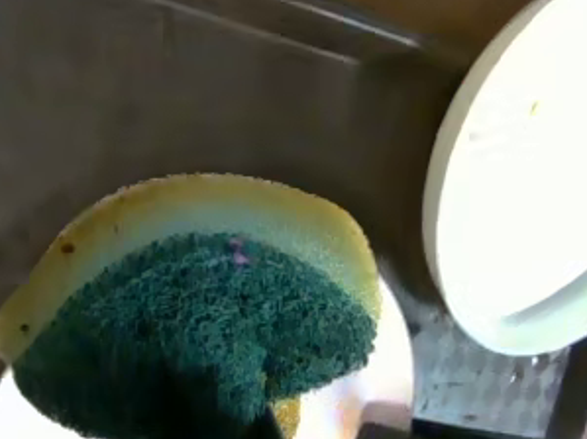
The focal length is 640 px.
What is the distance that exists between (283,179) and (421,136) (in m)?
0.07

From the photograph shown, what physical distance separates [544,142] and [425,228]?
86 millimetres

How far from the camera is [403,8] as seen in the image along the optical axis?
0.27 meters

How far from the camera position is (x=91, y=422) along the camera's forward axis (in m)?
0.10

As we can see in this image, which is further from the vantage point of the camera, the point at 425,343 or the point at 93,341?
the point at 425,343

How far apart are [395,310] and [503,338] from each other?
70mm

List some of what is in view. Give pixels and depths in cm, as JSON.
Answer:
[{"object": "yellow-green sponge", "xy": [201, 306], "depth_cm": 9.4}]

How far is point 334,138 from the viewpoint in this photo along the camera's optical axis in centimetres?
26.5

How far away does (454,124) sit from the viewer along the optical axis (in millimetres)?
258

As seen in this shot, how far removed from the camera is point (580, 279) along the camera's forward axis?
357mm

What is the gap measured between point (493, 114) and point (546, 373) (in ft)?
0.57

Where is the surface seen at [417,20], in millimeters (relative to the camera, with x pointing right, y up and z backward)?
(52, 85, -275)

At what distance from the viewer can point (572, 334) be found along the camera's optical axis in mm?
345

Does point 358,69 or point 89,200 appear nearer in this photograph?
point 89,200

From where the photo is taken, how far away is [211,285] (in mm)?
93

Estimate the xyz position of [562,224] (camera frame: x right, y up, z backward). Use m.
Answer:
(0.135, -0.002, -0.342)

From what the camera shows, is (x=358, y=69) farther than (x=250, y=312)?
Yes

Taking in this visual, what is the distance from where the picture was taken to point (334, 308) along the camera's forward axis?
10.0 centimetres
